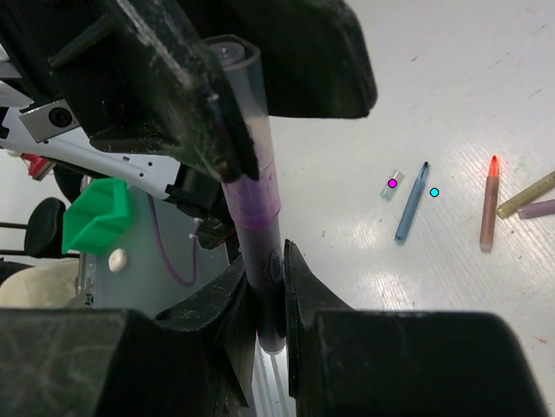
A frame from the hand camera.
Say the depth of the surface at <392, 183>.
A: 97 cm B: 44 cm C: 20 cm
B
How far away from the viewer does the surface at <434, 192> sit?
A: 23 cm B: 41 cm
B
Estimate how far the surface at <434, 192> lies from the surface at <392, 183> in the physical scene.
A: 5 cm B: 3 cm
A
